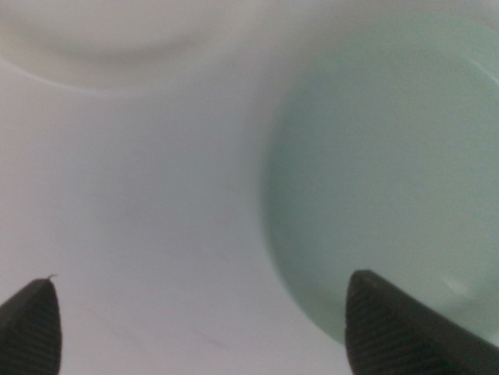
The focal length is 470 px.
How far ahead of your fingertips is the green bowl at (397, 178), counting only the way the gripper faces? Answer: Approx. 0.149 m.
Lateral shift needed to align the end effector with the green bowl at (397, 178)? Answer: 0.113 m to the right.
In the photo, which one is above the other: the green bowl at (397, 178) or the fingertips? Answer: The green bowl at (397, 178).
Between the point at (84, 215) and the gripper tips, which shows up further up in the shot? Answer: The point at (84, 215).
